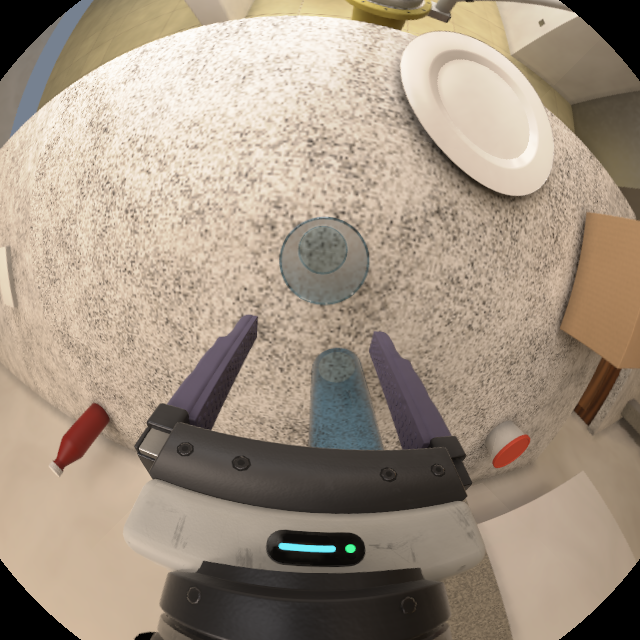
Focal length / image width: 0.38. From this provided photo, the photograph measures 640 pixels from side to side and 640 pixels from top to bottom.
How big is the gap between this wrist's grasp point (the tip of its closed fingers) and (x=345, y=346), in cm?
16.0

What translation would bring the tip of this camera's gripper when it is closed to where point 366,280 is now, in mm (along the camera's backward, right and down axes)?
(-119, 60, -58)

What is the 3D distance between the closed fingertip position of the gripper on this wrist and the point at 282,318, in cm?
14.5

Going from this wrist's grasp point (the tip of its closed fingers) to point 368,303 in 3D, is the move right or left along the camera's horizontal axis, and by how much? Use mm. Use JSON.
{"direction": "right", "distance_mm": 65}

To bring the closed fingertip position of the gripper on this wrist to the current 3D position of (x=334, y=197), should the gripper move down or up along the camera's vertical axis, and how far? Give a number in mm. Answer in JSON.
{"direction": "up", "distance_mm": 150}

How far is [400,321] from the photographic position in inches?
12.12

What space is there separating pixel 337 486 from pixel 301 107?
330mm

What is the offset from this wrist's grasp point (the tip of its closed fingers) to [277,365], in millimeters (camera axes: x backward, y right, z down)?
(-165, -57, 54)

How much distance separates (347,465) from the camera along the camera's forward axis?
0.05 m

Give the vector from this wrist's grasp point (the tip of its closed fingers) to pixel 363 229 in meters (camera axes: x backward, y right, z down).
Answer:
(-0.096, 0.054, -0.115)

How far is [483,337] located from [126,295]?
1.854 ft

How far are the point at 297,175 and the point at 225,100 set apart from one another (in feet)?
0.49

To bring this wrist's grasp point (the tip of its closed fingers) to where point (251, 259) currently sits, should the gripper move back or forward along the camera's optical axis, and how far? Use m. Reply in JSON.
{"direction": "forward", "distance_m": 0.109}

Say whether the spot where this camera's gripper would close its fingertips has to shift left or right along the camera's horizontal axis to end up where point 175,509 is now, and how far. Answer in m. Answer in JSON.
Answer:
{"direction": "left", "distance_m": 0.026}

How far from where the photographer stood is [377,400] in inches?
14.13

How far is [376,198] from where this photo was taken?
25.0 cm

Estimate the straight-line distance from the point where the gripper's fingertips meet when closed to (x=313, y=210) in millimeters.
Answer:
161

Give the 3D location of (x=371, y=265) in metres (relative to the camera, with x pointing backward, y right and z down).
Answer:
(-0.280, 0.062, -0.066)

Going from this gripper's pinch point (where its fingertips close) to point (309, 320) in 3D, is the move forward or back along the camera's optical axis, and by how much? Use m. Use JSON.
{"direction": "forward", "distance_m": 0.139}

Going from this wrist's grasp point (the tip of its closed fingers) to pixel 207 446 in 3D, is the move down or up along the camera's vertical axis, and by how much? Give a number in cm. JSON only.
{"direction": "down", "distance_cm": 2.2}
